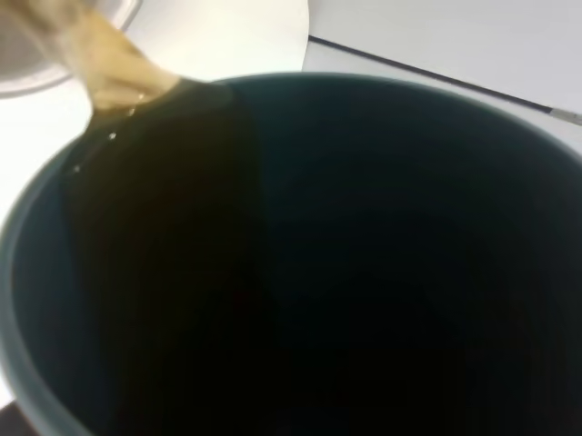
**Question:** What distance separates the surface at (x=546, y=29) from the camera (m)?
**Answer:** 0.29 m

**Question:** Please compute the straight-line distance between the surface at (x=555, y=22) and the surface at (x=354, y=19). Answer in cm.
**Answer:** 11 cm

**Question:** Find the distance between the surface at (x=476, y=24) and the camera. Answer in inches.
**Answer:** 12 in

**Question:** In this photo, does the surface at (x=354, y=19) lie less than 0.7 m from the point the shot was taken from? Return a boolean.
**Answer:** true

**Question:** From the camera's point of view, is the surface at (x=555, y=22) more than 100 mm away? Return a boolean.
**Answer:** true

